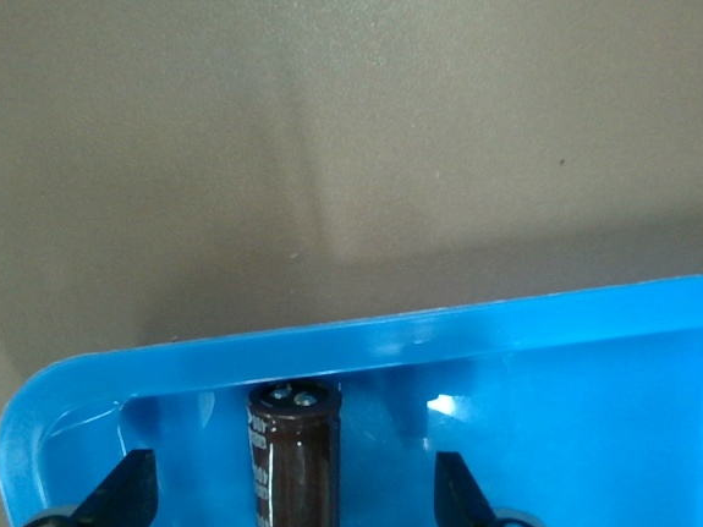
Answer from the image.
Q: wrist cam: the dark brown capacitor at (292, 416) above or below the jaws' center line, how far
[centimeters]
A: Up: 3.1 centimeters
